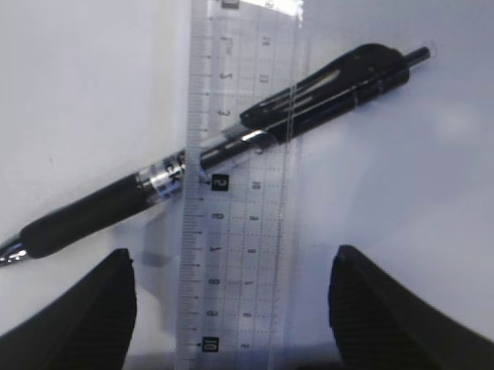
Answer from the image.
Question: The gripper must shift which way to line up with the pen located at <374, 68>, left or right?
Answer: Right.

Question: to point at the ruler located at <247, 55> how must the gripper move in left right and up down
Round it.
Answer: Right by 0 in; up by 2 in.

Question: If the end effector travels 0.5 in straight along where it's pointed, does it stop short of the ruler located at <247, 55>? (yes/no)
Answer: Yes.

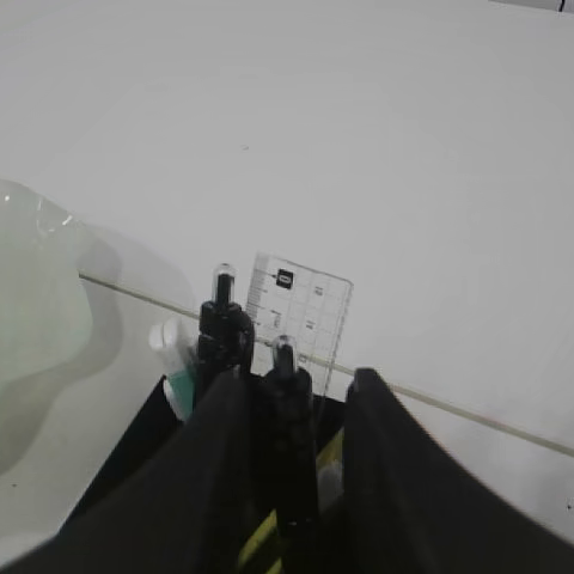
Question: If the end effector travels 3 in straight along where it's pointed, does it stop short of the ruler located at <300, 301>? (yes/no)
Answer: No.

